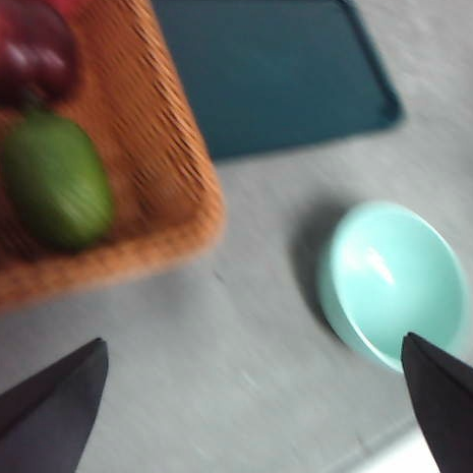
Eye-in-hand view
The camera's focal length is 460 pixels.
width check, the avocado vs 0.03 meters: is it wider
yes
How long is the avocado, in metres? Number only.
0.078
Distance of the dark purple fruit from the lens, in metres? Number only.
0.261
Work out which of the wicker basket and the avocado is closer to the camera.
avocado
